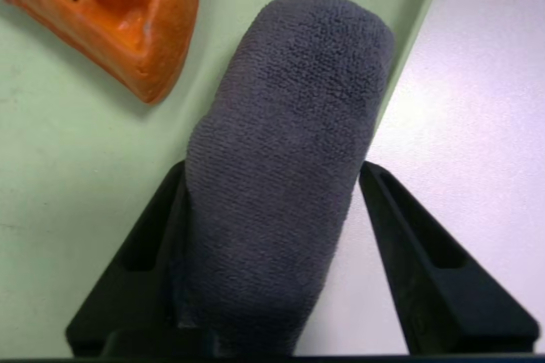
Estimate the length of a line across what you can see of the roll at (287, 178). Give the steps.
Real span ≈ 5.7 cm
Endpoints: (187, 146), (350, 199)
Span in pixels = √((350 - 187)² + (199 - 146)²) = 171 px
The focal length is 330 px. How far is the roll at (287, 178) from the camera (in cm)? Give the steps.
Distance from the camera = focal length × real span / span in pixels = 330 × 5.7 / 171 = 11.0 cm
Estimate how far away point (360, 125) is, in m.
0.10
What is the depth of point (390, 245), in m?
0.10
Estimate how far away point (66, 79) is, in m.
0.13
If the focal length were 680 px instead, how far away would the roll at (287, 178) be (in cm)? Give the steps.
Distance from the camera = focal length × real span / span in pixels = 680 × 5.7 / 171 = 22.7 cm
